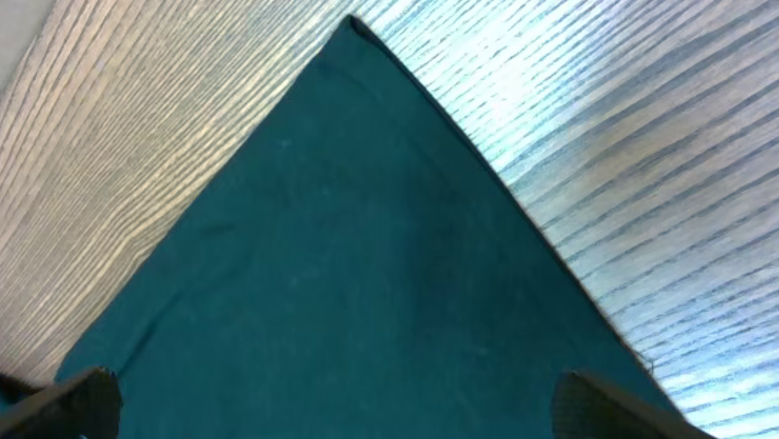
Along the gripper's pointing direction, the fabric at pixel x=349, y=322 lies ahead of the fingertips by 15 cm.
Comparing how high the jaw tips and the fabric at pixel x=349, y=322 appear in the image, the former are lower.
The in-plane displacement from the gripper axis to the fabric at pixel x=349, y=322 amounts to 1 cm right and 9 cm down.
